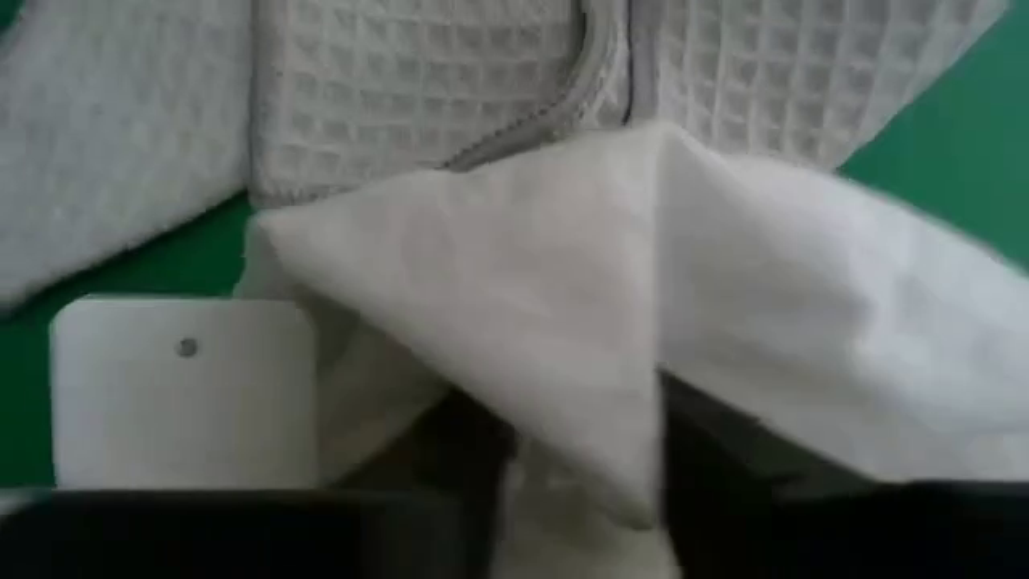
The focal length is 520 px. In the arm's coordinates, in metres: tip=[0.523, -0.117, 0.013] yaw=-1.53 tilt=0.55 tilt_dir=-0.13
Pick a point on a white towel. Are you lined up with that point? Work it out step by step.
White towel: pixel (587, 348)
Where the gripper would land: (571, 381)
Gap right in the image: about -0.004 m
Gap up in the image: about 0.004 m
Image right, in the arm's axes = (cos(yaw), sin(yaw)) = (cos(-1.53), sin(-1.53)) = (0.041, -0.999)
Image up, in the arm's axes = (-sin(yaw), cos(yaw)) = (0.999, 0.041)
Move = gap right * image right + gap up * image up = -0.004 * (0.041, -0.999) + 0.004 * (0.999, 0.041) = (0.004, 0.004) m
Target = tip + move = (0.523, -0.117) + (0.004, 0.004) = (0.527, -0.113) m
Length of the move = sqrt(0.004^2 + 0.004^2) = 0.006 m
Lined up (within 0.02 m)? 0.006 < 0.02, so yes
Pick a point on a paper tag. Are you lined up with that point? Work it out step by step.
Paper tag: pixel (182, 386)
Where the gripper would land: (571, 381)
Gap right in the image: about -0.066 m
Gap up in the image: about -0.001 m
Image right, in the arm's axes = (cos(yaw), sin(yaw)) = (cos(-1.53), sin(-1.53)) = (0.041, -0.999)
Image up, in the arm's axes = (-sin(yaw), cos(yaw)) = (0.999, 0.041)
Move = gap right * image right + gap up * image up = -0.066 * (0.041, -0.999) + (-0.001) * (0.999, 0.041) = (-0.004, 0.066) m
Target = tip + move = (0.523, -0.117) + (-0.004, 0.066) = (0.519, -0.051) m
Length of the move = sqrt((-0.004)^2 + 0.066^2) = 0.066 m
Lined up (within 0.02 m)? 0.066 >= 0.02, so no
